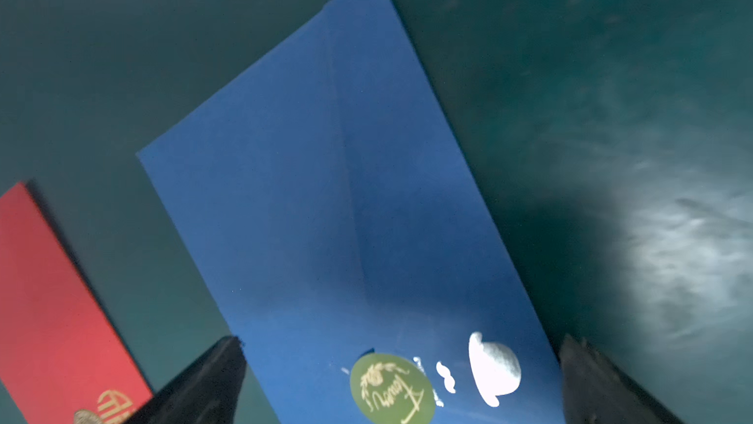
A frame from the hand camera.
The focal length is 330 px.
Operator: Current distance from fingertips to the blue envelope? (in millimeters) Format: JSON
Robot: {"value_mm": 55}
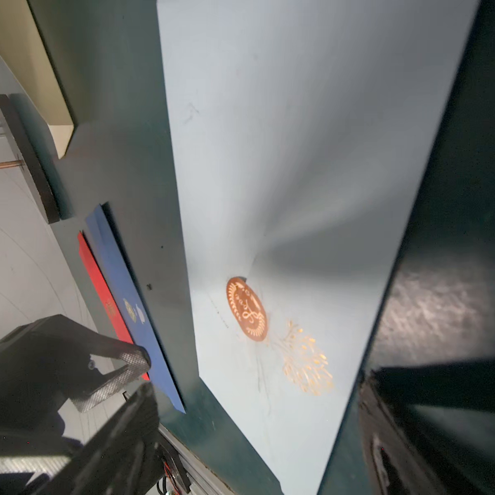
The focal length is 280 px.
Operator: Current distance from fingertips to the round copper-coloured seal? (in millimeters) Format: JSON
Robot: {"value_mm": 45}
